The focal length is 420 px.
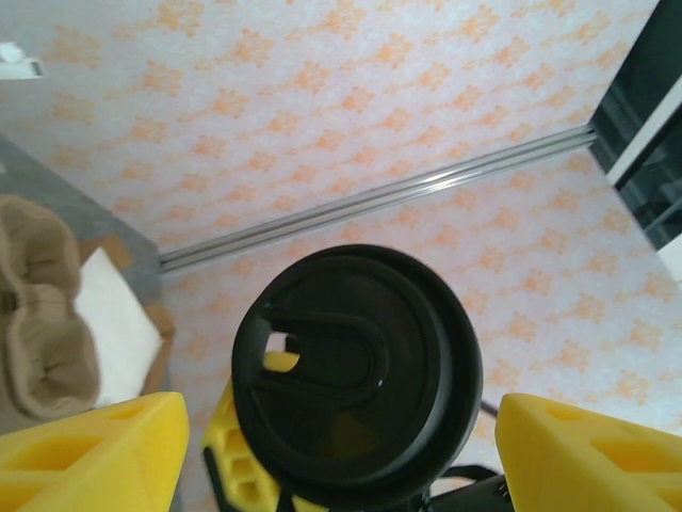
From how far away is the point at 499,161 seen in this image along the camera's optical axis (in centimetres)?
86.6

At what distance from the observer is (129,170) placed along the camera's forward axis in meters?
0.665

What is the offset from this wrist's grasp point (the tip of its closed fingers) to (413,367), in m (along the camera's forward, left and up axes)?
(0.036, -0.023, 0.001)

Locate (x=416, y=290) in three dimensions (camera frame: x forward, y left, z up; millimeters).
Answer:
(138, -26, -11)

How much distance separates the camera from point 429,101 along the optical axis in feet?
2.274

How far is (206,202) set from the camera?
0.793 m

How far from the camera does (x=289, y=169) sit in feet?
2.507

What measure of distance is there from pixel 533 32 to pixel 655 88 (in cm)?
243.4

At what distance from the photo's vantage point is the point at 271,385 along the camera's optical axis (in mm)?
144

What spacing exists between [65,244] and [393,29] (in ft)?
1.578

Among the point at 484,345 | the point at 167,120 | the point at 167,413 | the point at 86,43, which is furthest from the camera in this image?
the point at 484,345

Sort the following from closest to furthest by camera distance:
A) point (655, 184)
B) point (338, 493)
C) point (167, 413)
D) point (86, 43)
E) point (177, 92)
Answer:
point (167, 413) < point (338, 493) < point (86, 43) < point (177, 92) < point (655, 184)

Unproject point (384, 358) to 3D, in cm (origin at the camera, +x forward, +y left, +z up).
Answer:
(13.1, -1.5, -3.2)

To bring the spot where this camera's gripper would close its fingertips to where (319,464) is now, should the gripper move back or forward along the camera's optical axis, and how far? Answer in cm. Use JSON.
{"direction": "forward", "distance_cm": 3.6}

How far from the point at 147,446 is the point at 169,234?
841mm

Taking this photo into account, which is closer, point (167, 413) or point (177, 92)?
point (167, 413)

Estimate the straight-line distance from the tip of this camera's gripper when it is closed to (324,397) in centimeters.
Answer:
4.6

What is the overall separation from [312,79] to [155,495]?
59.9cm

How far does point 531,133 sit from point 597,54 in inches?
7.07

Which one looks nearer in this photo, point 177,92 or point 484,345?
point 177,92

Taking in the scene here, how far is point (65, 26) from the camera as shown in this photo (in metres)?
0.450

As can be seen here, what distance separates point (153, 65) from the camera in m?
0.517

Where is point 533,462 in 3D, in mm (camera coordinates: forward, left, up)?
(78, -37, -39)

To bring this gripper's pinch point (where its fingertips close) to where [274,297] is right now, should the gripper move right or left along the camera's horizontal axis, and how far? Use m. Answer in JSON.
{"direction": "left", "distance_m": 0.023}

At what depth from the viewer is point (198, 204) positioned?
2.596 feet

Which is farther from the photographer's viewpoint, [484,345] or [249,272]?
[249,272]

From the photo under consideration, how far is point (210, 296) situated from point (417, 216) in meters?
0.470
